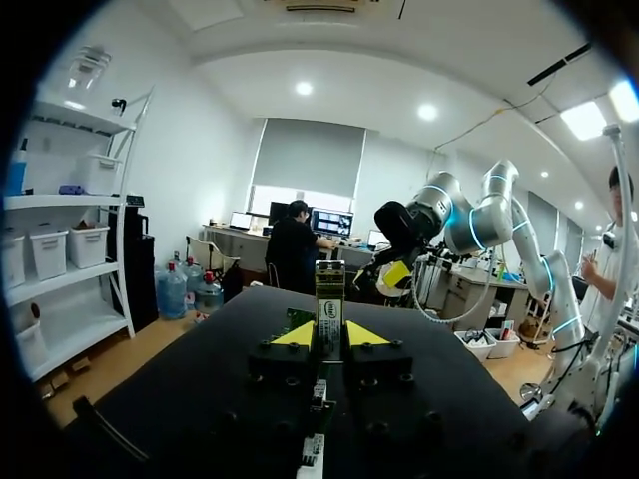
[INFO] the surface at x=402, y=332 vs the surface at x=197, y=254 nearer: The surface at x=402, y=332.
[INFO] d(the surface at x=421, y=74, the surface at x=402, y=332): 7.0 feet.
[INFO] the surface at x=354, y=97 observed depth: 6.8 feet.
[INFO] d_depth(the surface at x=252, y=273, the surface at x=405, y=128): 2.0 feet.
[INFO] measured depth of the surface at x=421, y=74: 4.5 feet.
[INFO] depth of the surface at x=491, y=310: 5.4 feet.
